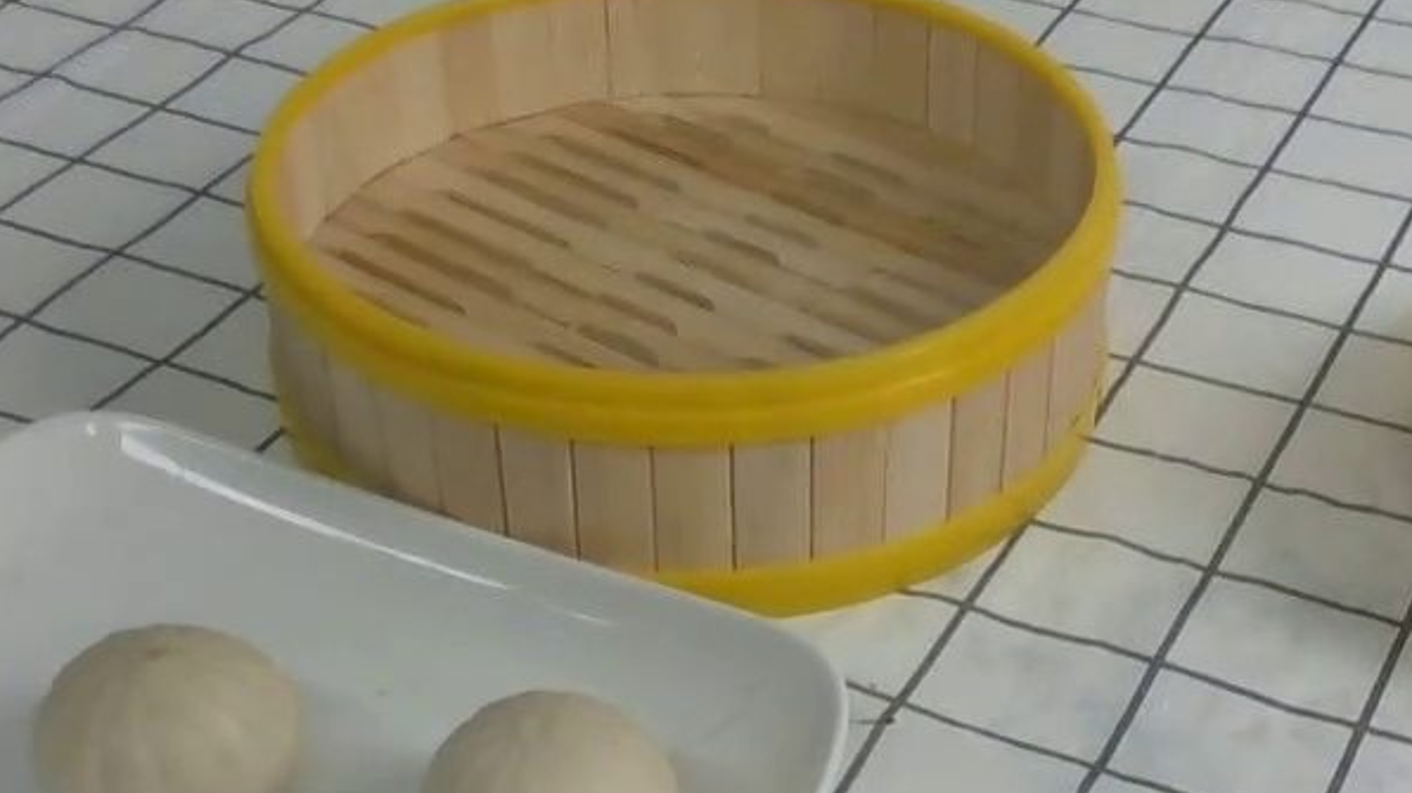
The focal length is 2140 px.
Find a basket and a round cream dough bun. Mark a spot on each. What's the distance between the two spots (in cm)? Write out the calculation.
Basket: at (688, 211), depth ~ 60.8 cm
Round cream dough bun: at (171, 708), depth ~ 42.9 cm
Gap in the image plane ~ 17.1 cm
Depth gap = 60.8 - 42.9 = 17.9 cm
Distance = sqrt(gap in the image plane**2 + depth gap**2) = sqrt(17.1**2 + 17.9**2) = 24.8 cm
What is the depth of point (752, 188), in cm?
61.8
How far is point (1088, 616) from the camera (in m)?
0.515
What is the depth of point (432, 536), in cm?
50.7
